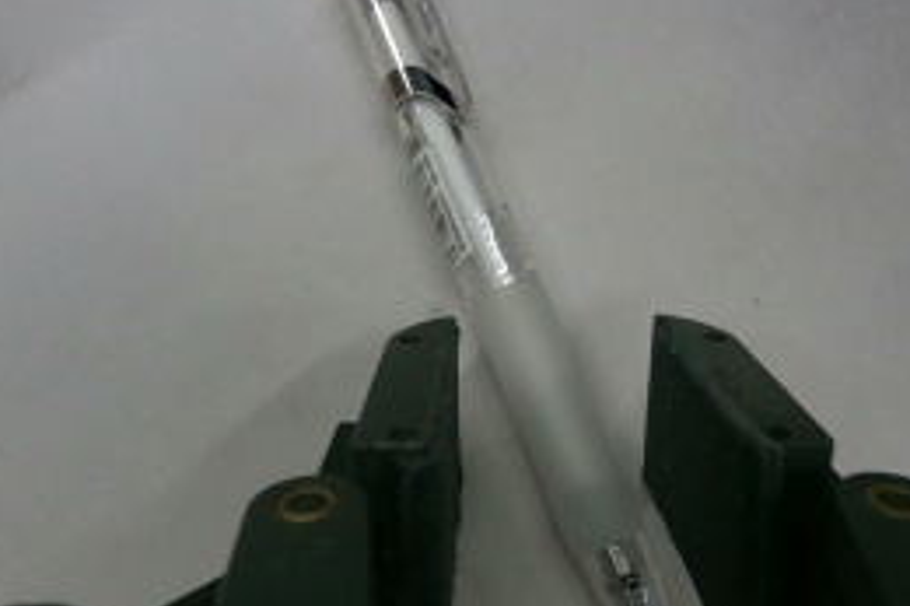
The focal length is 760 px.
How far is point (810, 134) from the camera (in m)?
0.141
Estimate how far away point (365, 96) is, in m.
0.136
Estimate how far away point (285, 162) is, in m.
0.130
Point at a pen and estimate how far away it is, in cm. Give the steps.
Pixel: (488, 250)
Edge pixels: (462, 297), (530, 269)
Apparent size = √((530 − 462)² + (297 − 269)²) = 74 px
Real size ≈ 1.1 cm
Depth = focal length × real size / apparent size = 760 × 1.1 / 74 = 11.3 cm
